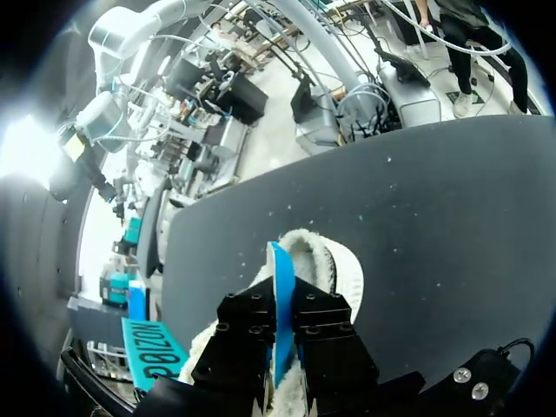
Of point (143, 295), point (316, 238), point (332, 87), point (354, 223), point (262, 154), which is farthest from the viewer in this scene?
point (262, 154)

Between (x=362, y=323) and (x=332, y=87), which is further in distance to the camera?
(x=332, y=87)

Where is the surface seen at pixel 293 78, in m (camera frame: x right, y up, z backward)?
(0.121, 1.671, -1.828)

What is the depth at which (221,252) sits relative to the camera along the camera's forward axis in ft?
0.956

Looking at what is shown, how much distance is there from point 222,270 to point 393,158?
282 mm

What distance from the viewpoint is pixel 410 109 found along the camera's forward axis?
566 millimetres

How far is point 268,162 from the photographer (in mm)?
1545

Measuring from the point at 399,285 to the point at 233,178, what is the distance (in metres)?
1.793

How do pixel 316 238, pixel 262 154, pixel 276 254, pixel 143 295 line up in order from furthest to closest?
pixel 262 154
pixel 143 295
pixel 316 238
pixel 276 254

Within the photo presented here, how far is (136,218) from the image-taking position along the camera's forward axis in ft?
6.411

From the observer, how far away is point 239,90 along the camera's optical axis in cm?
165.4

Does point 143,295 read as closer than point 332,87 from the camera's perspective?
Yes

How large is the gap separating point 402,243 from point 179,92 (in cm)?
240.5

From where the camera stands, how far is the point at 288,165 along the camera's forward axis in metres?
0.246

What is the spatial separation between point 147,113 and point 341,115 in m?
1.664

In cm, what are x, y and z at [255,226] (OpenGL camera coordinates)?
(-3.8, -1.8, -25.2)

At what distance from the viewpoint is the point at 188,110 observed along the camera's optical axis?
1789mm

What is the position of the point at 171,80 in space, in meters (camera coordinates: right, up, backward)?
(-1.242, 1.481, -1.346)

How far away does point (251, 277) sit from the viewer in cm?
22.8

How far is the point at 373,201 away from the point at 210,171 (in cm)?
229.0

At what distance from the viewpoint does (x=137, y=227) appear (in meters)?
1.956

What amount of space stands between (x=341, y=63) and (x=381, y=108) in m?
0.300

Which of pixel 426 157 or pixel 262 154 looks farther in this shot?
pixel 262 154
